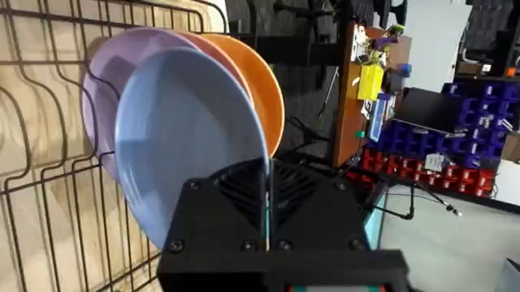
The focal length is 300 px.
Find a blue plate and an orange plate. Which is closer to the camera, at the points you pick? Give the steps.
Blue plate: at (183, 139), depth ≈ 23.8 cm
Orange plate: at (260, 89), depth ≈ 33.9 cm
Depths: 23.8 < 33.9
Closer: blue plate
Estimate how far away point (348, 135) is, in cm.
158.6
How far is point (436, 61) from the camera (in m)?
3.304
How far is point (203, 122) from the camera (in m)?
0.229
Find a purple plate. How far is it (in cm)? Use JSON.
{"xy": [102, 89], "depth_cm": 30.9}
